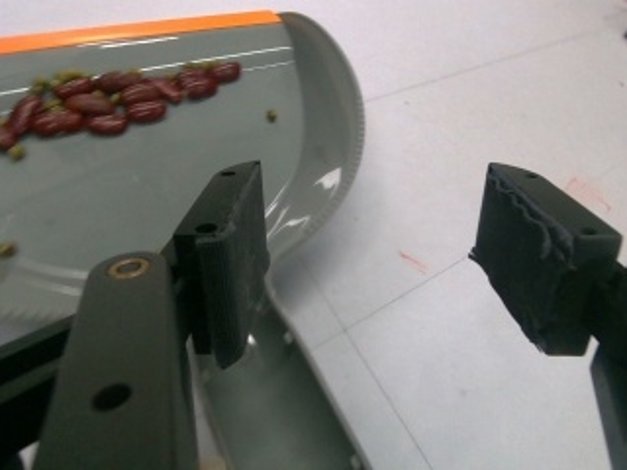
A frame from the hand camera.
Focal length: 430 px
Seen from the camera, of the spot at pixel (x=298, y=149) and the spot at pixel (x=608, y=316) the further one is the spot at pixel (x=298, y=149).
The z-distance from the camera to the spot at pixel (x=424, y=284) is 0.17 m.
The direct distance between the spot at pixel (x=34, y=65) and the spot at pixel (x=298, y=149) works out to 0.11 m.
